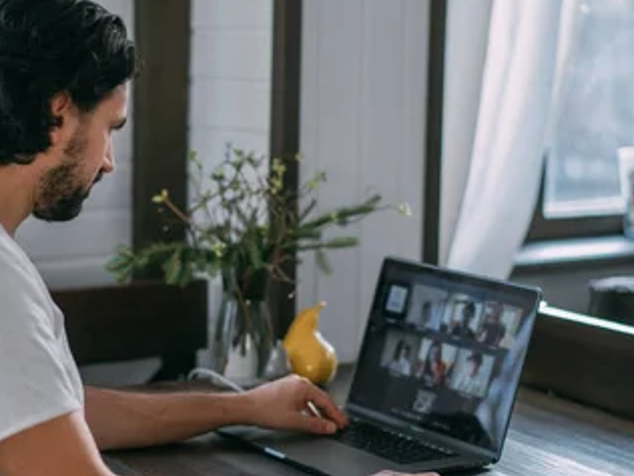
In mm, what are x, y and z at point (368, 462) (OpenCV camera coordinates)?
(69, 303, 2175)

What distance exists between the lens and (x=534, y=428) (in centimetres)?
244

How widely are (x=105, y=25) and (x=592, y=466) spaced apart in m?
0.90

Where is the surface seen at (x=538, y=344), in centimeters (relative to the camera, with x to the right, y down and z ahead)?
(36, 18, 268)

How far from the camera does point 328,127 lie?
9.73ft

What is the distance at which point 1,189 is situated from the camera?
1.91m

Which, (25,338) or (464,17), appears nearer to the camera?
(25,338)

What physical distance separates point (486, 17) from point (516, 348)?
1.26m

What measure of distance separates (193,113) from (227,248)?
55 centimetres

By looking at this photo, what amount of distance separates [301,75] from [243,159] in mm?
255

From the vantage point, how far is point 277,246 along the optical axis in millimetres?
2652

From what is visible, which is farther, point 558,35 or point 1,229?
point 558,35

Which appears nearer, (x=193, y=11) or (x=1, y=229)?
(x=1, y=229)

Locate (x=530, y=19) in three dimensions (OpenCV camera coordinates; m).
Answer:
(0.44, -0.45, 3.36)

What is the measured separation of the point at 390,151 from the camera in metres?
3.05

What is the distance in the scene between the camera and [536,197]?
3.60 metres

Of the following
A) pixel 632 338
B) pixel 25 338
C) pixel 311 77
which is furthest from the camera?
pixel 311 77

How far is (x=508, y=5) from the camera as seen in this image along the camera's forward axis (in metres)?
3.35

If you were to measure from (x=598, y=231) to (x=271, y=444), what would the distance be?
192 centimetres

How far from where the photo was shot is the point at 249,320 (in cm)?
263

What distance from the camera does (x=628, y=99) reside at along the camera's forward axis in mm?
4085

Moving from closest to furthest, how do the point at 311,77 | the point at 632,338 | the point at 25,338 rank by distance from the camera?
the point at 25,338 → the point at 632,338 → the point at 311,77

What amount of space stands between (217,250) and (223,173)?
13.5 inches
